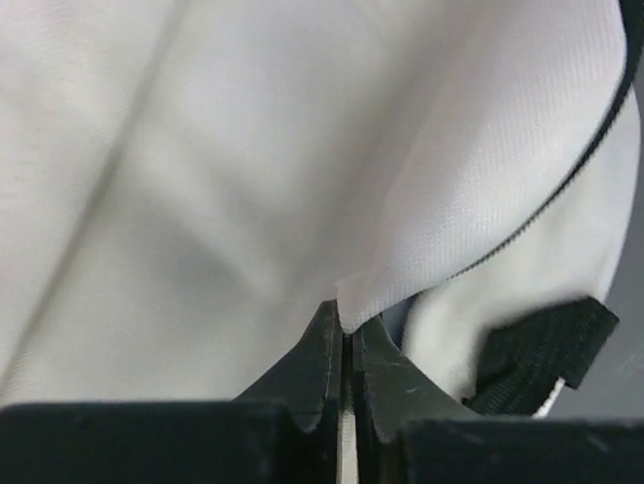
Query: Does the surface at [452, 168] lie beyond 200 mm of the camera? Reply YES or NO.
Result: NO
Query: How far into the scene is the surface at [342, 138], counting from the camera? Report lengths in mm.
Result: 175 mm
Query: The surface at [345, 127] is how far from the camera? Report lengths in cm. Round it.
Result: 17 cm
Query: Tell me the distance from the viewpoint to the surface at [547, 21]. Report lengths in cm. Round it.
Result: 11 cm
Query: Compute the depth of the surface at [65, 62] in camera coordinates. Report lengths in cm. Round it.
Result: 16 cm
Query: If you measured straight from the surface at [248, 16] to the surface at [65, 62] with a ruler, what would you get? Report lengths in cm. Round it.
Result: 6 cm
